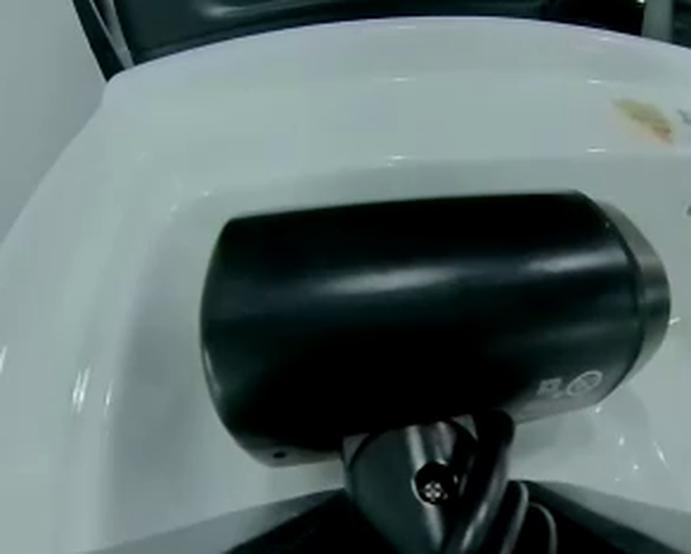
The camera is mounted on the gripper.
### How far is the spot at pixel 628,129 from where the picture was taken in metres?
0.159

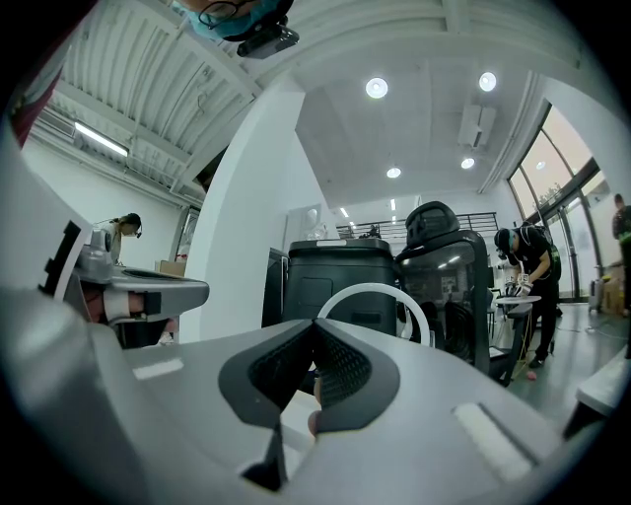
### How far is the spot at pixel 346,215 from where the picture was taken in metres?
6.621

